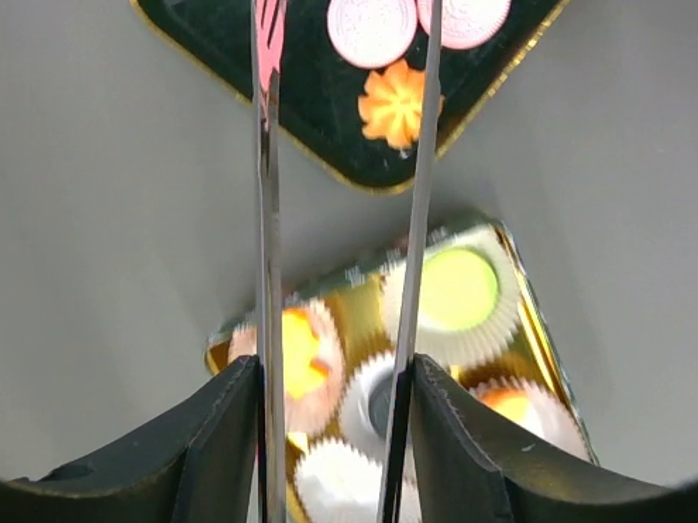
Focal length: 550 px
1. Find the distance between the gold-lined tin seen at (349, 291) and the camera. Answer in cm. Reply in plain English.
It's 29.6 centimetres away.
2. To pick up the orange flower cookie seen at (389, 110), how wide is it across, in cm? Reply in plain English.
I'd estimate 3.3 centimetres.
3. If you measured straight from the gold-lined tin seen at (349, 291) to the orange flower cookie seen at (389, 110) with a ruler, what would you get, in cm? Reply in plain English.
Approximately 9.6 centimetres.
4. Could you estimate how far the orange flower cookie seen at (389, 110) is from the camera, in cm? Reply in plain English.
I'd say 28.3 centimetres.
